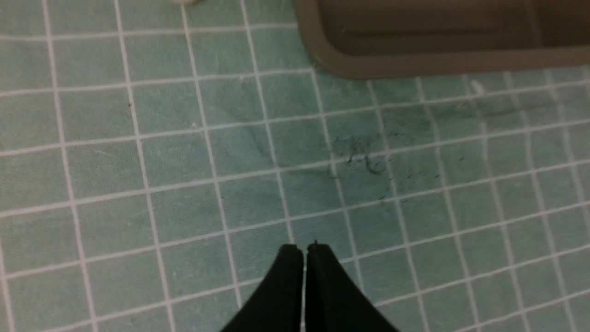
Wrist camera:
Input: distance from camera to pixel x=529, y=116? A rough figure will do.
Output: Around 40 centimetres.
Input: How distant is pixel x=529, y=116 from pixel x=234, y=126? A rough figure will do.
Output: Close to 28 centimetres.
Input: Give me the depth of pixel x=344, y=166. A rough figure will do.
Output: It's 34 centimetres away.
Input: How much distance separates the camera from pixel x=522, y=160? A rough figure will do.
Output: Its depth is about 39 centimetres.
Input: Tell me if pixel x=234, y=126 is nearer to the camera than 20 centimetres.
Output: No.
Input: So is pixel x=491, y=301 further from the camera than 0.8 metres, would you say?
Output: No.
